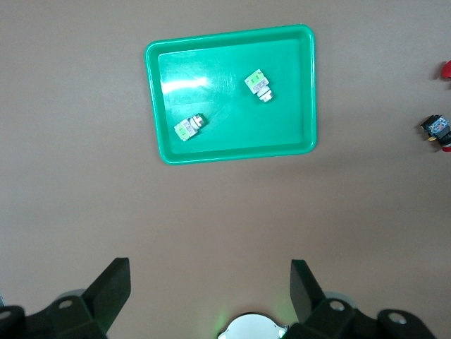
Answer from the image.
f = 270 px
The green tray appears at a camera distance of 571mm.
The breadth of the green tray is about 333mm.
